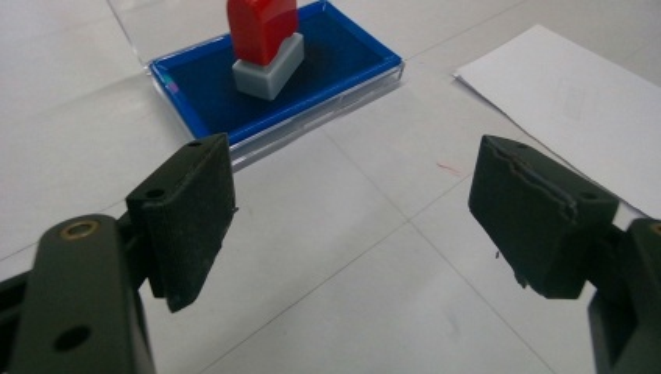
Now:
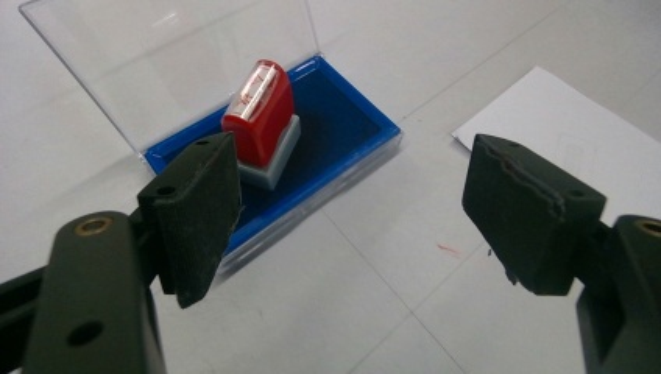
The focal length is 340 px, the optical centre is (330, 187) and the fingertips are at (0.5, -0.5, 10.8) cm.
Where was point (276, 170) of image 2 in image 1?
[277, 78]
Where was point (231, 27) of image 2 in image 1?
out of view
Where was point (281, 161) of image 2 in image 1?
[283, 72]
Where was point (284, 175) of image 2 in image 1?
[285, 89]
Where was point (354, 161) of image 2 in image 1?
[355, 82]
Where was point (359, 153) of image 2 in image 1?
[360, 77]
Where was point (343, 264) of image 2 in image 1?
[340, 175]
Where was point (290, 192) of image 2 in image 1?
[290, 103]
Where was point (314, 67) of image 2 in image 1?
[320, 8]
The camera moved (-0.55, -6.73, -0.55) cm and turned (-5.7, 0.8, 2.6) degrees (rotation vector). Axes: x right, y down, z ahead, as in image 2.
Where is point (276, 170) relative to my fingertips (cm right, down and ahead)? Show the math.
Same point in image 1: (277, 78)
Lens distortion: small
With the camera's turn undone = (277, 78) rotated by (5.7, -0.8, -2.6) degrees = (264, 42)
Parallax in y = 42 - 170 = -128 px
Pixels from centre = 42 - 187 = -145 px
Depth = (focal length * move down - pixels from centre * move ahead) / parallax = (340 * (-6.73) - (-145) * (-0.55)) / (-128) = (-2288.2 - 79.75) / (-128) = -2367.95 / (-128) = 18.5 cm
Right of the camera = (x - centre x) * depth / focal length = (276 - 330) * 18.5 / 340 = -2.9 cm
Down from the camera = (y - centre y) * depth / focal length = (170 - 187) * 18.5 / 340 = -0.9 cm
Offset = (right, down, depth) - fingertips = (-2.9, -0.9, 18.5) - (0.5, -0.5, 10.8) = (-3.4, -0.4, 7.7) cm
Between the fingers? no
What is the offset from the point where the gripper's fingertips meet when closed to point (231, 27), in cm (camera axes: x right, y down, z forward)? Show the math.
Same point in image 1: out of view, so can't triangulate
Depth by eye ~ 23.1 cm
Right of the camera = (x - centre x) * depth / focal length = (231 - 330) * 23.1 / 340 = -6.7 cm
Down from the camera = (y - centre y) * depth / focal length = (27 - 187) * 23.1 / 340 = -10.9 cm
Offset = (right, down, depth) - fingertips = (-6.7, -10.9, 23.1) - (0.5, -0.5, 10.8) = (-7.2, -10.4, 12.3) cm
Between the fingers? no
